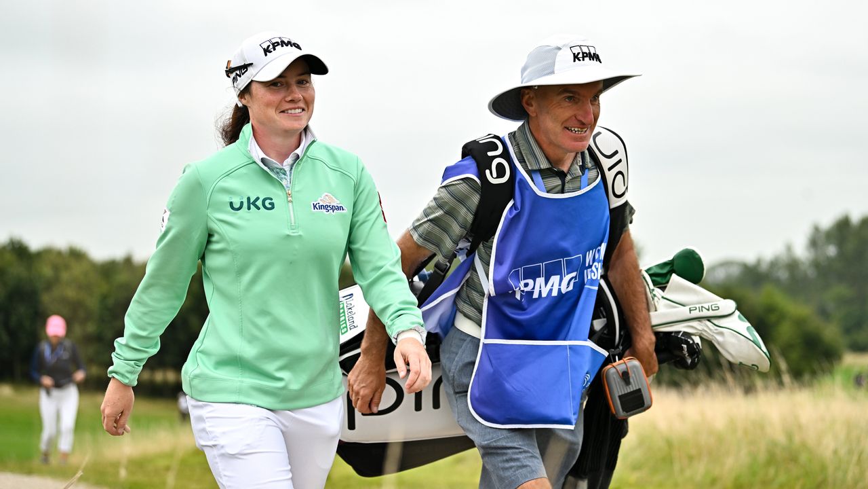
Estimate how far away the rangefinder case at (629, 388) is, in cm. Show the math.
Opposite edges: (617, 360), (635, 415)
Physical span ≈ 25.4 cm
Span in the image = sqrt((635 - 617)^2 + (415 - 360)^2) = 58 px
Focal length ≈ 2040 px
Distance = focal length * physical span / span in the image = 2040 * 25.4 / 58 = 893.4 cm
